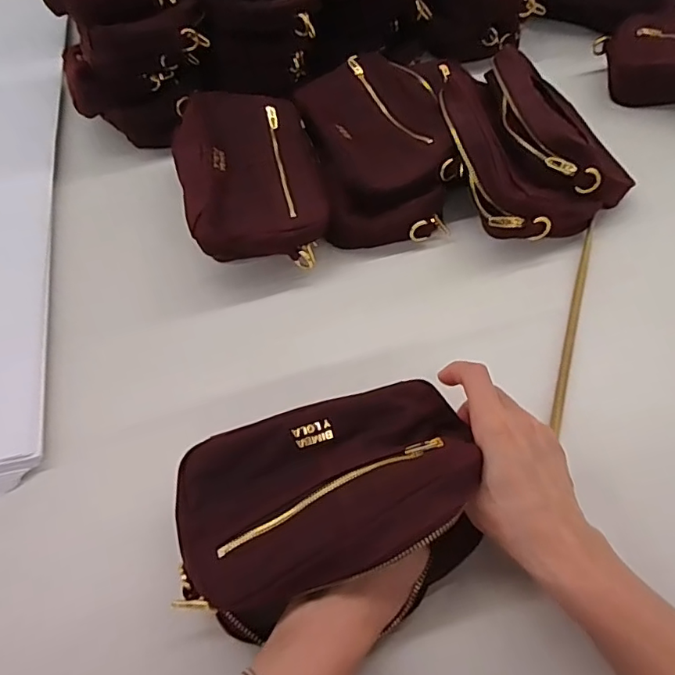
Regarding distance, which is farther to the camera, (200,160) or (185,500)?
(200,160)

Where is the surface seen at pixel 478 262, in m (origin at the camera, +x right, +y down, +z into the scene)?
(0.136, -0.075, 0.513)

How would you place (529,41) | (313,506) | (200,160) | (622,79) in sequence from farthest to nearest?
1. (529,41)
2. (622,79)
3. (200,160)
4. (313,506)

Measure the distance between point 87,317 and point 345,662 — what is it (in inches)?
14.39

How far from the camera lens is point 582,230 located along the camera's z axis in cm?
50.0

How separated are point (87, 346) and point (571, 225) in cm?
45.9

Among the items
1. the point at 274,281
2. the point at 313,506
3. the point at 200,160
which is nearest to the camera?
the point at 313,506

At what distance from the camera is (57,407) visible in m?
0.444

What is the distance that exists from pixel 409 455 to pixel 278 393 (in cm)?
20.0

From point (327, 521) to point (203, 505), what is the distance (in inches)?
3.53

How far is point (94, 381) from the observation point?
464mm

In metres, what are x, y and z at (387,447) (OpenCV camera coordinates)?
(0.032, 0.070, 0.351)

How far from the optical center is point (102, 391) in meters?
0.462

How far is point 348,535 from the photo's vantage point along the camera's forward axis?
31.2 cm

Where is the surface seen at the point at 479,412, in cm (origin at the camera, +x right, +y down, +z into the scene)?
(9.1, 4.7, 34.9)

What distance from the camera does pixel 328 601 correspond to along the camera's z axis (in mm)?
319

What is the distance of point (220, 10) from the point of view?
1.876 feet

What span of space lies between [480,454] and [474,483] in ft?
0.061

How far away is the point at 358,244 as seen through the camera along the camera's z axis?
1.704 feet

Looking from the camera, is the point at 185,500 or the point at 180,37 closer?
the point at 185,500

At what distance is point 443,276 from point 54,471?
38.1 cm

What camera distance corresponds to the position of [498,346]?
51.7 cm

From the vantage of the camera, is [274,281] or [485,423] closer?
[485,423]
